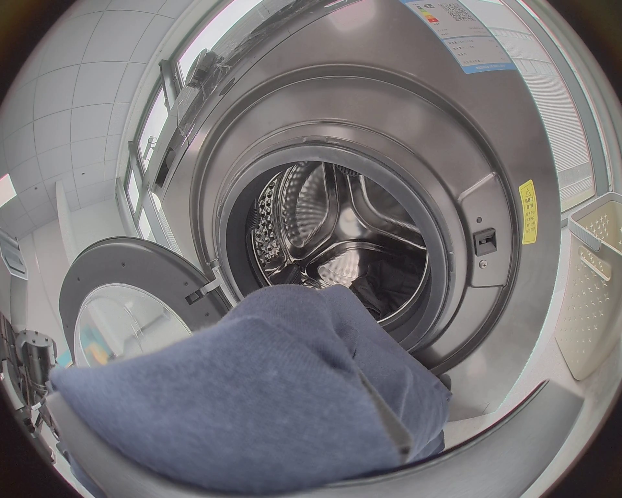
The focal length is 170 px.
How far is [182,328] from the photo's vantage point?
23.9 cm

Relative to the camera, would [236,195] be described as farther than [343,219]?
No

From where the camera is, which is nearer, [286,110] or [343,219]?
[286,110]

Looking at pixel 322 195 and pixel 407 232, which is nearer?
pixel 407 232

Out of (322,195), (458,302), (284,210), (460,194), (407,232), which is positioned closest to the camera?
(460,194)

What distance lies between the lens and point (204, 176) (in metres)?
0.21

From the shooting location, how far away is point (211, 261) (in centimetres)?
29.2

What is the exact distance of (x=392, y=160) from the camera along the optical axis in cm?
11.9

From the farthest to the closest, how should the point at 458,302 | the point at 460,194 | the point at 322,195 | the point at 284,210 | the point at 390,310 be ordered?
the point at 284,210
the point at 322,195
the point at 390,310
the point at 458,302
the point at 460,194

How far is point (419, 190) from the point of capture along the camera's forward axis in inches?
4.64

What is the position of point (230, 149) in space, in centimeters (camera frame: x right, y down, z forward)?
(-10.2, -12.2, 17.9)

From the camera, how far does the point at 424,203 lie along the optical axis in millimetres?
120

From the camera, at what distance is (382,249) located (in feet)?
1.41

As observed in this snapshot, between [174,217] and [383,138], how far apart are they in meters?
0.39

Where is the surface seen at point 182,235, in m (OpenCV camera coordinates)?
(-0.275, -0.027, 0.300)

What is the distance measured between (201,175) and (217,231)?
90 mm

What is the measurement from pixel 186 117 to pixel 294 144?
193mm

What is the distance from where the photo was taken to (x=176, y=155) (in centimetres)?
21.2

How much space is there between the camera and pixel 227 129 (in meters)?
0.17

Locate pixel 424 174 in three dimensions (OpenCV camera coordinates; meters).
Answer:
(0.091, -0.059, 0.113)

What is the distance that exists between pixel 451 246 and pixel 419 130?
100 millimetres

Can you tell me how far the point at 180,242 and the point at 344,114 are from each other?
0.39 m

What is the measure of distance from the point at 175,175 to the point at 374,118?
32.3cm
